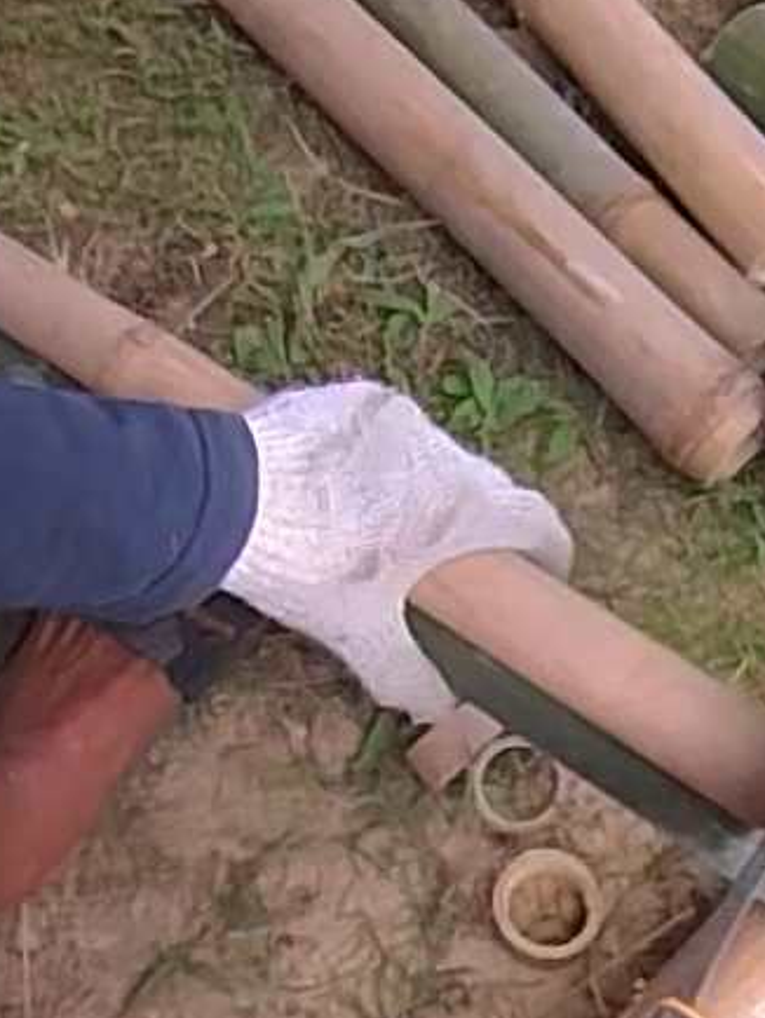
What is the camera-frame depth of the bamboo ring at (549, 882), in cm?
68.9
